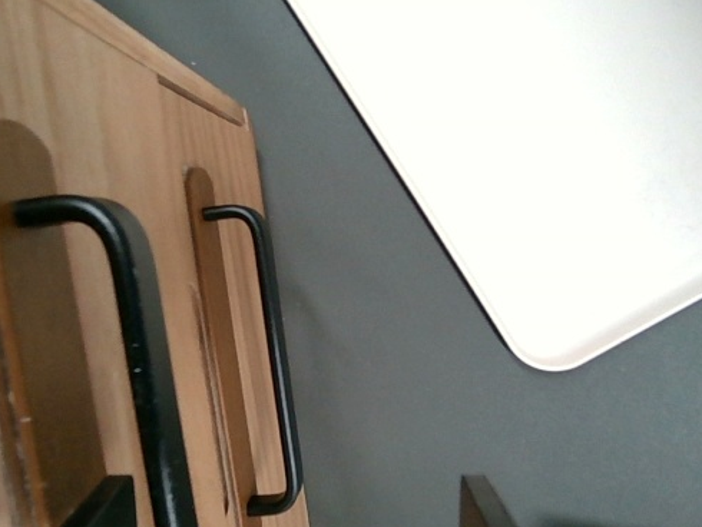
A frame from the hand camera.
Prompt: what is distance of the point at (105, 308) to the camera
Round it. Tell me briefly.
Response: 17 cm from the camera.

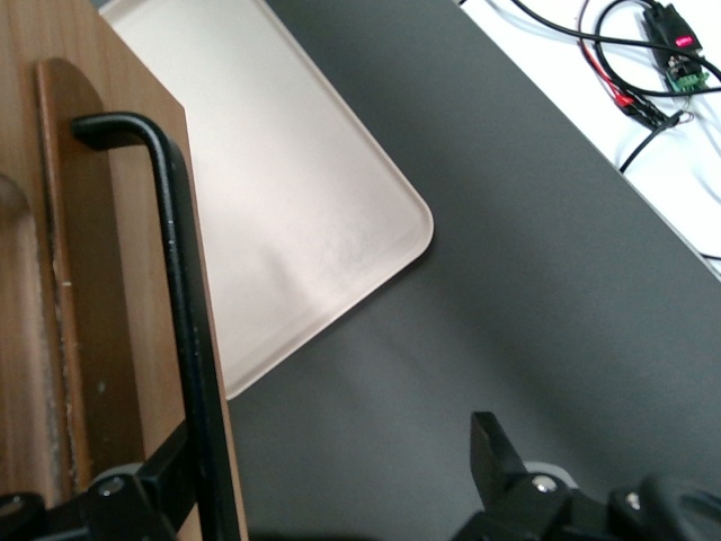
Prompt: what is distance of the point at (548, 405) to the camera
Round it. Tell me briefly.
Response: 38 cm from the camera.

